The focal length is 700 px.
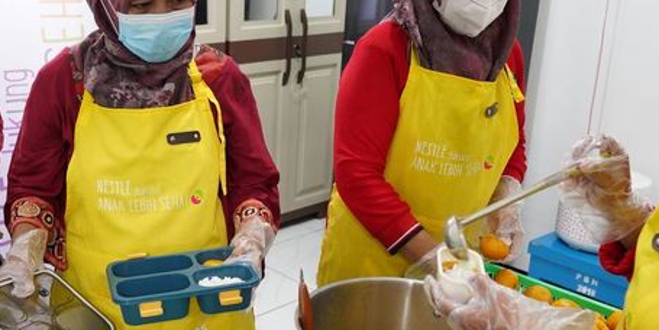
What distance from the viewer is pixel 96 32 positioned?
1.55 m

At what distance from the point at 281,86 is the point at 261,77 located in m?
0.15

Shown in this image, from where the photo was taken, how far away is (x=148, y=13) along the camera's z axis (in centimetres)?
144

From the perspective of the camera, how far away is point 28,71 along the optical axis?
288 centimetres

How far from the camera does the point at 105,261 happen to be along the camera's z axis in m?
1.46

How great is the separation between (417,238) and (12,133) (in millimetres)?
2055

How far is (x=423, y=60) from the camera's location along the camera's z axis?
66.9 inches

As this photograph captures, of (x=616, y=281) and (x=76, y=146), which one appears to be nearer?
(x=76, y=146)

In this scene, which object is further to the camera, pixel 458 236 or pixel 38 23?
pixel 38 23

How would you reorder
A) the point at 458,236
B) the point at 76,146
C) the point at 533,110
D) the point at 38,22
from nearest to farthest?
the point at 458,236
the point at 76,146
the point at 38,22
the point at 533,110

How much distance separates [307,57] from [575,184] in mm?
2889

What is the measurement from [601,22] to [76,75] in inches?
103

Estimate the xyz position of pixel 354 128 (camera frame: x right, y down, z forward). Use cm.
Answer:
(5, -9, 165)

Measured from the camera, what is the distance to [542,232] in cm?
372

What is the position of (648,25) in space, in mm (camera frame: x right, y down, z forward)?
(1373, -606, 3216)

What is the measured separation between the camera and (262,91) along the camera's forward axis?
3.85 metres

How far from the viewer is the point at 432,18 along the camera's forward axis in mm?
1683

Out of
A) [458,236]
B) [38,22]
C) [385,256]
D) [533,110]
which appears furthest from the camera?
[533,110]

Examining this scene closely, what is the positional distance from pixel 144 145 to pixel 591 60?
8.47 ft

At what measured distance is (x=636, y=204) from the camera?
123cm

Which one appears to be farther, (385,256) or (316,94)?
(316,94)

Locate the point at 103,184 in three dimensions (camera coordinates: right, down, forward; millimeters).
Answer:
(-481, 42, 1446)

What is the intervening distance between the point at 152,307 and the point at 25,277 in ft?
1.21
